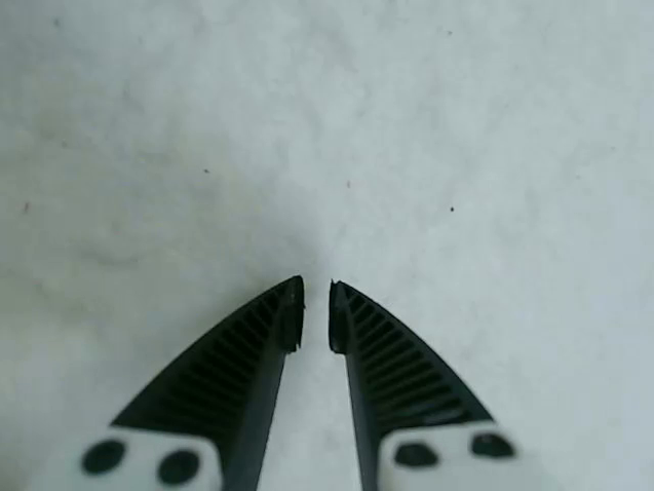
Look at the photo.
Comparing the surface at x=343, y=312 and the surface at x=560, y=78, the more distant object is the surface at x=560, y=78.
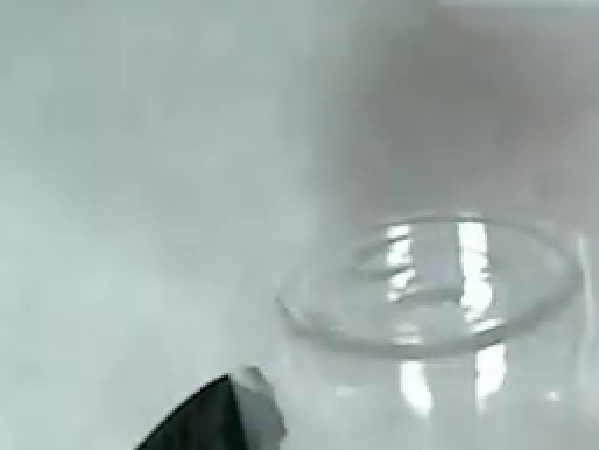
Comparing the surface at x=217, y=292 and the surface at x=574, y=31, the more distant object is the surface at x=217, y=292.
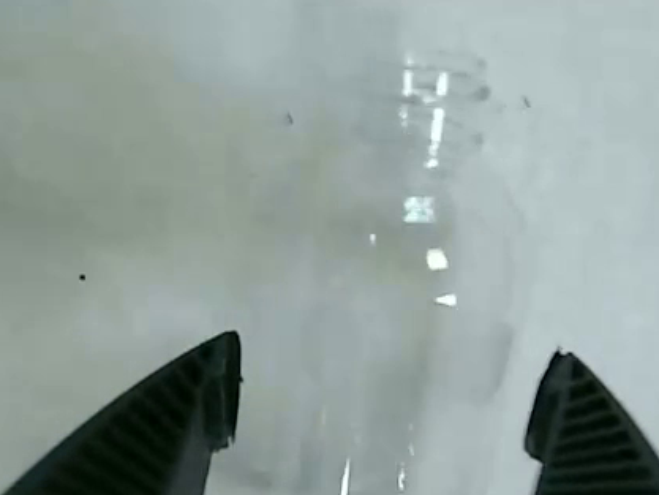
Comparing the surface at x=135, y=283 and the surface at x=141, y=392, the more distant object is the surface at x=135, y=283.
